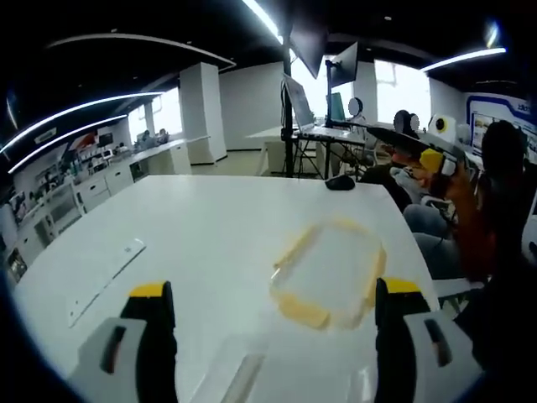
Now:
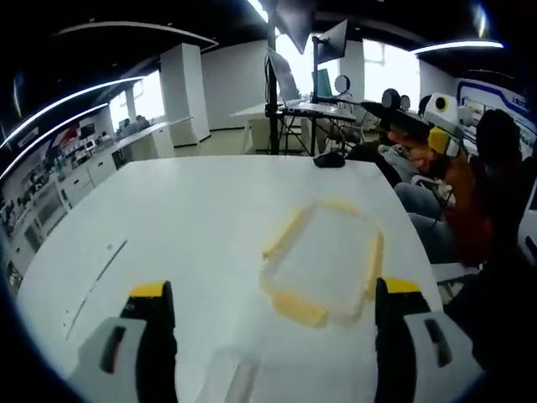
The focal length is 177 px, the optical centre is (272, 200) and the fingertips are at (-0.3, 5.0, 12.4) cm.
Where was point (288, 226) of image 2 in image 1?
[298, 241]
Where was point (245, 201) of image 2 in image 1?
[259, 218]
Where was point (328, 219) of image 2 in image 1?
[336, 236]
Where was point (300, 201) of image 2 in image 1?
[311, 220]
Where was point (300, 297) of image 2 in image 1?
[305, 302]
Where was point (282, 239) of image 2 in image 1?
[291, 253]
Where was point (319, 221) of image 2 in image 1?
[327, 238]
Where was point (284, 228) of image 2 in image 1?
[294, 243]
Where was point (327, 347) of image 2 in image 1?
[328, 347]
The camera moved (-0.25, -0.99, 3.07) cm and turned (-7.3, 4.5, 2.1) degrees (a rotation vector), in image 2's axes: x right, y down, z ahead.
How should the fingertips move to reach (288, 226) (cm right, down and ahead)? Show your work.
Match in image 1: (298, 241)
Lens distortion: small
With the camera's turn undone = (298, 241) rotated by (7.3, -4.5, -2.1) degrees = (285, 217)
Parallax in y = 217 - 226 = -9 px, too small to triangulate
Estimated depth ~ 28.4 cm
Right of the camera = (x - centre x) * depth / focal length = (288 - 272) * 28.4 / 177 = 2.6 cm
Down from the camera = (y - centre y) * depth / focal length = (226 - 200) * 28.4 / 177 = 4.2 cm
From the fingertips = (right, down, depth) - fingertips = (2.6, 4.2, 28.4) - (-0.3, 5.0, 12.4) = (2.9, -0.8, 16.0) cm
Between the fingers? no
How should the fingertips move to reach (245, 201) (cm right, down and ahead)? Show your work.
Match in image 1: (259, 218)
Lens distortion: small
With the camera's turn undone = (259, 218) rotated by (7.3, -4.5, -2.1) degrees = (245, 196)
Parallax in y = 196 - 201 = -5 px, too small to triangulate
Estimated depth ~ 36.9 cm
Right of the camera = (x - centre x) * depth / focal length = (245 - 272) * 36.9 / 177 = -5.6 cm
Down from the camera = (y - centre y) * depth / focal length = (201 - 200) * 36.9 / 177 = 0.2 cm
From the fingertips = (right, down, depth) - fingertips = (-5.6, 0.2, 36.9) - (-0.3, 5.0, 12.4) = (-5.3, -4.8, 24.5) cm
Between the fingers? no
